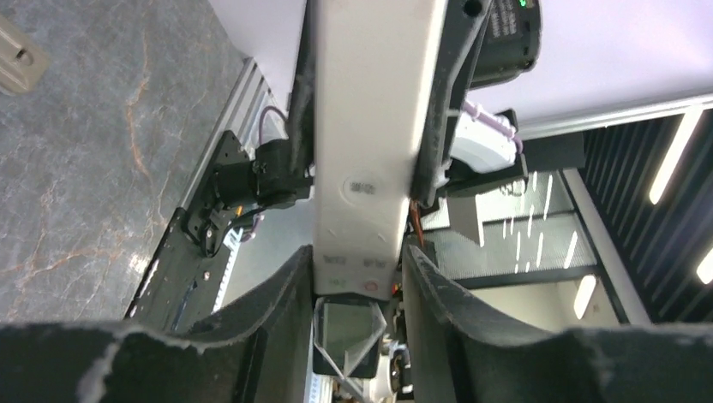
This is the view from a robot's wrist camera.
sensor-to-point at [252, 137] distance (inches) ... 26.3
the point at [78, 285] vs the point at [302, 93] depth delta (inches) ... 8.6
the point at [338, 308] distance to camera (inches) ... 5.2
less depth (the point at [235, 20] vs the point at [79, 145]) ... point at [79, 145]
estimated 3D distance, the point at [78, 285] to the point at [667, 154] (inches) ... 134.0
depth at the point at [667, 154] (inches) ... 102.7
